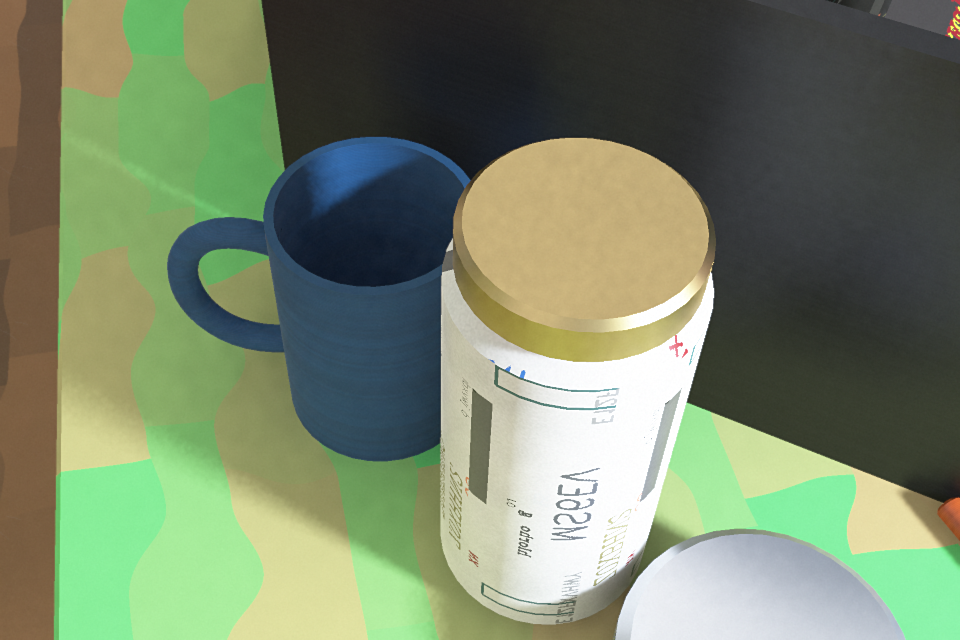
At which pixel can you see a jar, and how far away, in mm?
[565, 369], 275 mm

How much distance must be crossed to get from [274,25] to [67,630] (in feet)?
0.659

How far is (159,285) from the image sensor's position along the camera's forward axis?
1.514 feet

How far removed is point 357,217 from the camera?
0.409m

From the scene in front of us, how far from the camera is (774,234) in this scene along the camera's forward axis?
357mm

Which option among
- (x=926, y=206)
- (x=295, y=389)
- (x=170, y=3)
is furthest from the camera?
(x=170, y=3)

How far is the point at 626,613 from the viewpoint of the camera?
1.142 ft

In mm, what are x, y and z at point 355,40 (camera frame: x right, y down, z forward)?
(-39, -87, 377)

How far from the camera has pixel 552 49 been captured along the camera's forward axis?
13.55 inches

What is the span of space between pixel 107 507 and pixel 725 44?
246mm

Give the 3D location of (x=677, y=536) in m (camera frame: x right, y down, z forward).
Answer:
(0.065, 0.072, 0.401)

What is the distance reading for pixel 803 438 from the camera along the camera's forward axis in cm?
42.0

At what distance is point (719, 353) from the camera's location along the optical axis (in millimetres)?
407

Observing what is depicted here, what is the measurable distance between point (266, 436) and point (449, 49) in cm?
15.0

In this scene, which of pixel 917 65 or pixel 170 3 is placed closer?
pixel 917 65

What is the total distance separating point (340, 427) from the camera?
403 millimetres

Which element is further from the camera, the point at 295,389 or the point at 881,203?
the point at 295,389

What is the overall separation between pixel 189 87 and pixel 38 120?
111.3cm
